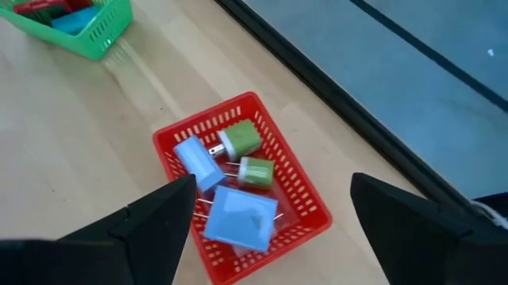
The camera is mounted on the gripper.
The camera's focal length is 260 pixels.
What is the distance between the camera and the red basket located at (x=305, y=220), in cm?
25.9
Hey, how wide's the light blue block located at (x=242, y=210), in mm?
55
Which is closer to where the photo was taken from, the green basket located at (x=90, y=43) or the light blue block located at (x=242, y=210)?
light blue block
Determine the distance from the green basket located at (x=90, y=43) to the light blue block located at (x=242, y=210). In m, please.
0.285
